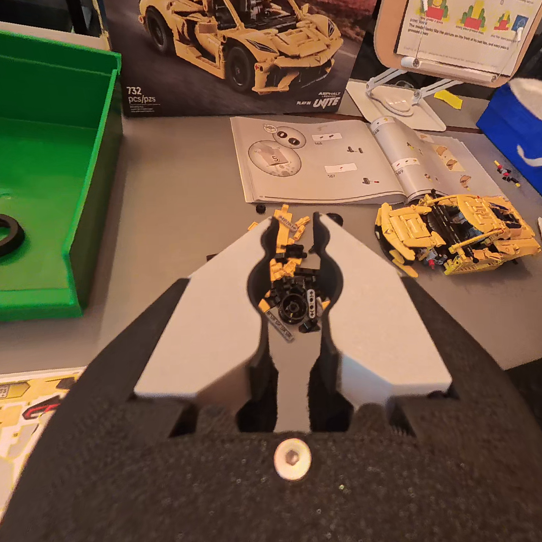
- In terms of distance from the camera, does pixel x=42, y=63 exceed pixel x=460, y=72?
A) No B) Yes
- A) No
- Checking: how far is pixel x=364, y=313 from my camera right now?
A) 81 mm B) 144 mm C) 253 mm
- A) 81 mm
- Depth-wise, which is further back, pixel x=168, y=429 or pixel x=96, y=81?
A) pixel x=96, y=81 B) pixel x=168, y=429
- A) pixel x=96, y=81
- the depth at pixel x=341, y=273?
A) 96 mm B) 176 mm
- A) 96 mm
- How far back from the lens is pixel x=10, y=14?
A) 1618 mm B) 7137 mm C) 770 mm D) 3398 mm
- A) 1618 mm
